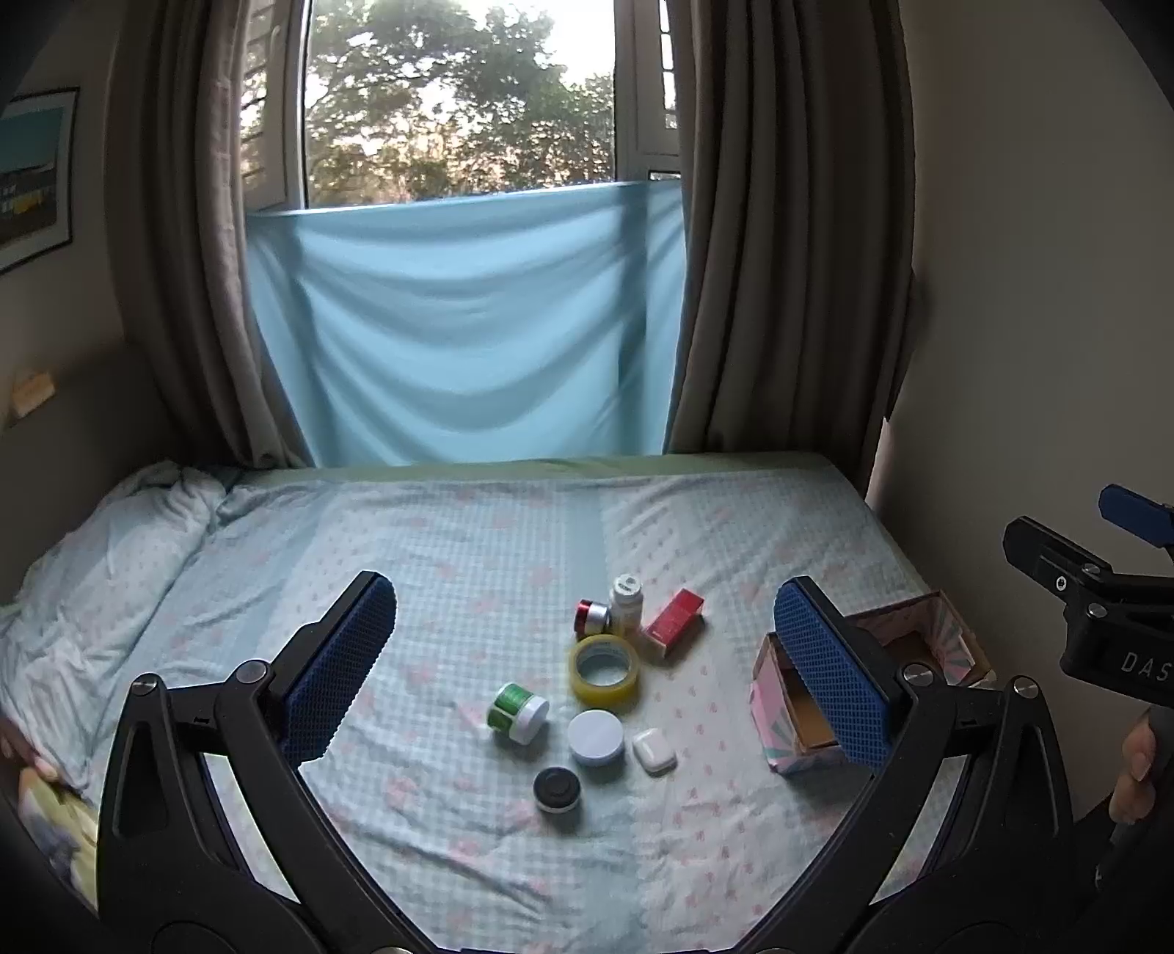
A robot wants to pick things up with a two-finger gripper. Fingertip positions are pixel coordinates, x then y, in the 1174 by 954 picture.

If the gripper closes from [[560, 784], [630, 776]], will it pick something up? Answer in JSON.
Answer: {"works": false, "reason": "misses"}

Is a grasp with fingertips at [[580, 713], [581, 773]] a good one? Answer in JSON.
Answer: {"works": true}

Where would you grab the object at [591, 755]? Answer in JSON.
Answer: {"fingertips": [[561, 741], [629, 741]]}

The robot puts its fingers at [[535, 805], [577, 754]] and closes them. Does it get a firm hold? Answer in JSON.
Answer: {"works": false, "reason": "blocked"}

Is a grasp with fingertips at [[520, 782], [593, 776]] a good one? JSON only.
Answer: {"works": true}

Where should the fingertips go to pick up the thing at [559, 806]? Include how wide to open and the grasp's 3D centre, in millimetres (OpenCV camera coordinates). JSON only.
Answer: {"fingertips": [[528, 798], [588, 786]], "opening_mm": 74, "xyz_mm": [-34, 403, 418]}

